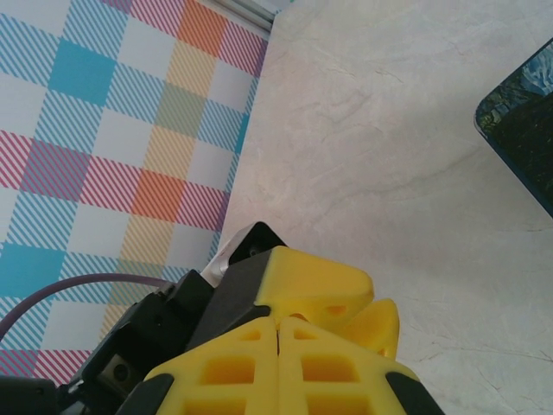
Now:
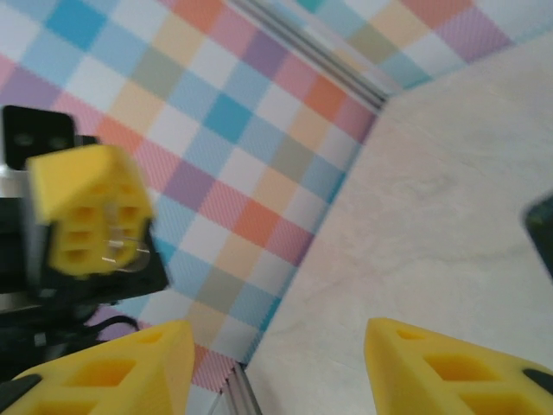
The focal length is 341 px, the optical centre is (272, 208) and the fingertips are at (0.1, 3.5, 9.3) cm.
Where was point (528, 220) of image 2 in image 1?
[479, 121]
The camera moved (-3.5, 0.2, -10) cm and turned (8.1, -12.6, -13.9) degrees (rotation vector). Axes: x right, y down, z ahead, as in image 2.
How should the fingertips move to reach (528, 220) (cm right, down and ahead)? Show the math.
Match in image 1: (479, 121)
Lens distortion: small
With the camera's turn undone = (479, 121) rotated by (-8.1, 12.6, 13.9) degrees = (607, 230)
Shift in x = 607 − 528 = 79 px
Pixels from centre = 607 − 272 = 335 px
Depth = (focal length × move right − pixels from centre × move ahead) / shift = (341 × (-3.5) − 335 × (-10)) / 79 = (-1193.5 − (-3350)) / 79 = 2156.5 / 79 = 27.3 cm
Right of the camera ≈ 20.8 cm
Down from the camera ≈ 0.9 cm
Offset = (right, down, depth) − fingertips = (20.8, 0.9, 27.3) − (0.1, 3.5, 9.3) = (20.7, -2.6, 18.0) cm
Is that point where the fingertips would close? no
